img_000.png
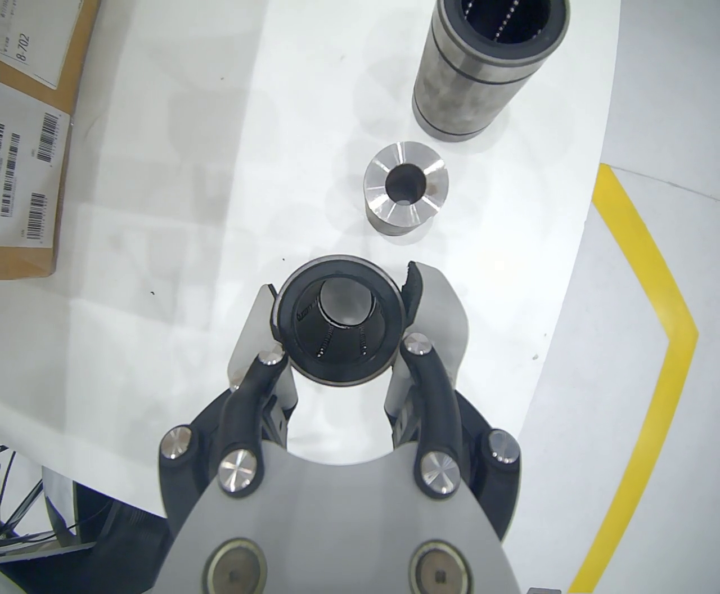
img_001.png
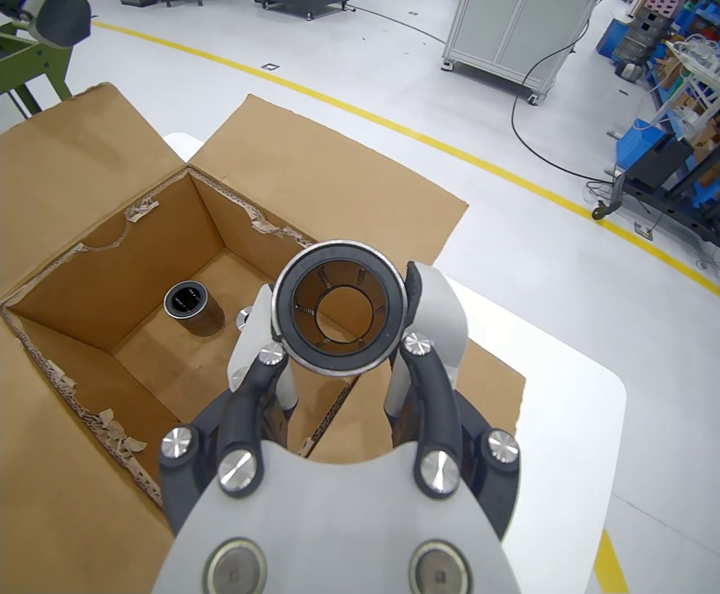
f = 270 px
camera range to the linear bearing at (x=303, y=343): 9.5 cm
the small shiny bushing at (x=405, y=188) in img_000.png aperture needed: 3.8 cm
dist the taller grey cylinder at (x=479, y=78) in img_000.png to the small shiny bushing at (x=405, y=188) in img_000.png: 5.2 cm
